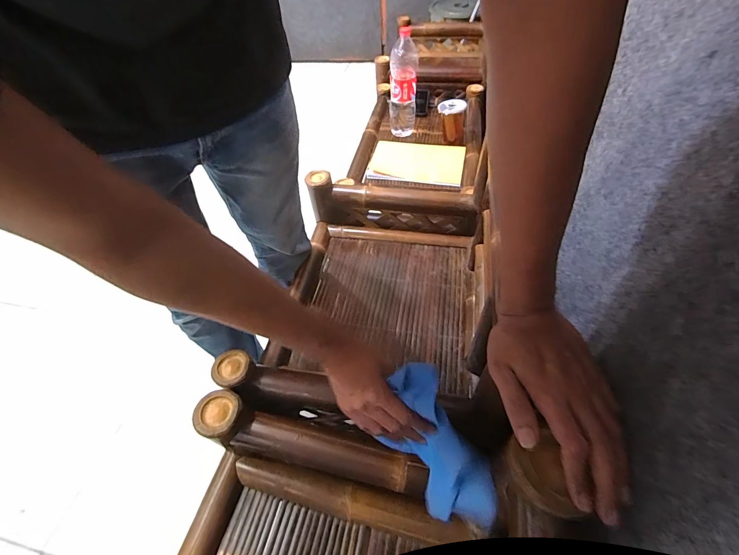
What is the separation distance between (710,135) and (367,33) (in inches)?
101.73

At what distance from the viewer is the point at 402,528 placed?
1.771 ft

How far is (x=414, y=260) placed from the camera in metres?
0.91

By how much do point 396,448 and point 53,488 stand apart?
104.4 cm

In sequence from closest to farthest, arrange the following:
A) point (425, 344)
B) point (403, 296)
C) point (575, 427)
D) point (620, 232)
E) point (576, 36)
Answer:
point (576, 36)
point (575, 427)
point (620, 232)
point (425, 344)
point (403, 296)

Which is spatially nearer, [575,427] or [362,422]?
[575,427]

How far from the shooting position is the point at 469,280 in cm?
84.9

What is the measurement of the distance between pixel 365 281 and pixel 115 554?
89.8 cm

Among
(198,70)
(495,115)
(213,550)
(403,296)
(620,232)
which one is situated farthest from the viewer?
(403,296)

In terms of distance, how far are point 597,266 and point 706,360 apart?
182 mm

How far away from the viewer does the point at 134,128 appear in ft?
1.36

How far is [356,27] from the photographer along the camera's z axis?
230.0 centimetres

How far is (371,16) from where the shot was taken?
2.23m

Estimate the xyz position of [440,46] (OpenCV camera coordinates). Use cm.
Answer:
(36.1, -117.5, 175.3)

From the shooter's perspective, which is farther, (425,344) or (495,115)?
(425,344)

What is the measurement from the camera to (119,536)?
2.884 feet

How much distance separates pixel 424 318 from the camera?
2.627 feet

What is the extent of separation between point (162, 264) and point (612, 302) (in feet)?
1.42

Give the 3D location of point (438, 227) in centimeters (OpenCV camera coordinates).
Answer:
(19.7, -14.1, 97.6)

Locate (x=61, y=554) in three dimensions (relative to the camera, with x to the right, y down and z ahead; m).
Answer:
(-0.722, 0.648, 0.807)

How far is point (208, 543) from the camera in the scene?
0.55 metres

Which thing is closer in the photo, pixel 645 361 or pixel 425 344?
pixel 645 361

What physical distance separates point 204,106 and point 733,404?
58.5 cm
